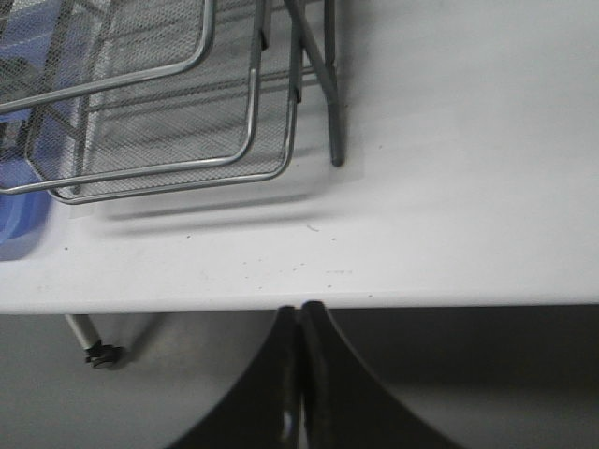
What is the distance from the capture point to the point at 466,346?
94.7 cm

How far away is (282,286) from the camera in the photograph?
0.364 metres

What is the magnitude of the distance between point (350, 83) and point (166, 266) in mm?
230

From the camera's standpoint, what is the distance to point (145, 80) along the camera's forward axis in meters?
0.263

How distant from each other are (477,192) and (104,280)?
335mm

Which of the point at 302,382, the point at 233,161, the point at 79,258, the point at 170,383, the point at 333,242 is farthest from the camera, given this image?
the point at 170,383

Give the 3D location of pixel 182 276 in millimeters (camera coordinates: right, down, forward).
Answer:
(-100, 55, 402)

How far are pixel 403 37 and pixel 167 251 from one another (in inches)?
11.09

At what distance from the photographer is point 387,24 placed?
41.4 centimetres

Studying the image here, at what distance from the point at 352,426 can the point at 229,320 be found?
1178 millimetres

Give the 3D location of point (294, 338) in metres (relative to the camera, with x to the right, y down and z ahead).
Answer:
(0.000, 0.025, 0.093)

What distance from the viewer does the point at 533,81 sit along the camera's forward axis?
0.348 m

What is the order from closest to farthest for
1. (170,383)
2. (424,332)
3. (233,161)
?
1. (233,161)
2. (424,332)
3. (170,383)

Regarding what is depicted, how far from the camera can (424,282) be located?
0.326m

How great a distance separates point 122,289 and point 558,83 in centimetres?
39.5

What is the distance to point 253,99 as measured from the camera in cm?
28.0

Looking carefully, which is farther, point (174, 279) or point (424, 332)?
point (424, 332)

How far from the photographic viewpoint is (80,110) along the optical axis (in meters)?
0.478

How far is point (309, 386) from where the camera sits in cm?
8.9

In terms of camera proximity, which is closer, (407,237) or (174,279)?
(407,237)

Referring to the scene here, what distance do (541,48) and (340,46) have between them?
165 millimetres

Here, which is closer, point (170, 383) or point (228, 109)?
point (228, 109)

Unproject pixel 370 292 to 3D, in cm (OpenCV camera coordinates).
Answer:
(5.4, 5.8, 33.8)
